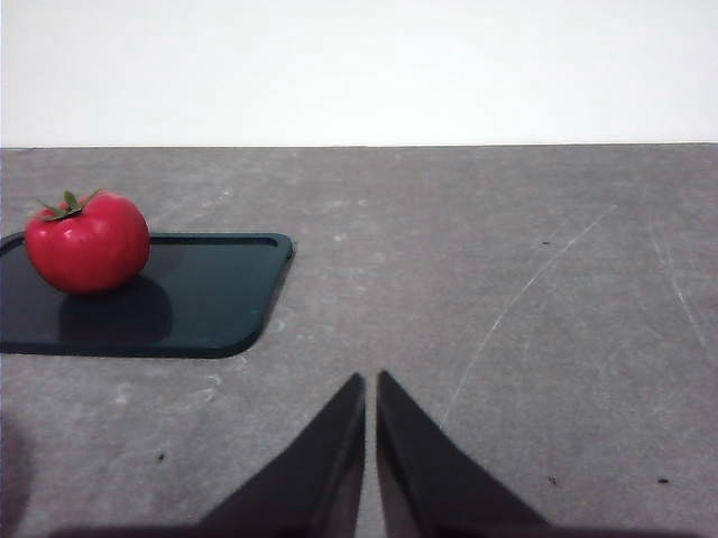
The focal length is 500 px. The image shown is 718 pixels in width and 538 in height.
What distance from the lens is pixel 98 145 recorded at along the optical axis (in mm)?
722

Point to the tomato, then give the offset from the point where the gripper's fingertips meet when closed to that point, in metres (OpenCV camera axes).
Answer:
(89, 242), offset (-0.194, -0.047, 0.229)

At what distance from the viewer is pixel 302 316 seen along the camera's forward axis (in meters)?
0.36

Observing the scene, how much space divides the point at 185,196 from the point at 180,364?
0.29 m

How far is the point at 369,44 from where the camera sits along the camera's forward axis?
25.09 inches

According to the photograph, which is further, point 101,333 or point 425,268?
point 425,268

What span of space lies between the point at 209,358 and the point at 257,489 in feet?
0.88

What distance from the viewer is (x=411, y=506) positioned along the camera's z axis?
0.08 meters

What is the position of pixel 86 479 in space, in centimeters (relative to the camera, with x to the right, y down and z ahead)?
(-13.9, 10.5, 25.1)

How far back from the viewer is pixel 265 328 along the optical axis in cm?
35.3

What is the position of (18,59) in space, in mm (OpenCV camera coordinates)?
(-463, -276, 668)

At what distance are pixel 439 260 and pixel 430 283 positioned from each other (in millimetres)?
37

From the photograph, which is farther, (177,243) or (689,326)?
(177,243)

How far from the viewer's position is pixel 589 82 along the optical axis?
64.6 cm

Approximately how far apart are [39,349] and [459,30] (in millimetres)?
558

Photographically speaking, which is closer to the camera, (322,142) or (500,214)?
(500,214)

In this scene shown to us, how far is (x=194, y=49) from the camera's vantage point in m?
0.65

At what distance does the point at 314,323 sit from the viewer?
0.36m

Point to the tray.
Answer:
(214, 296)
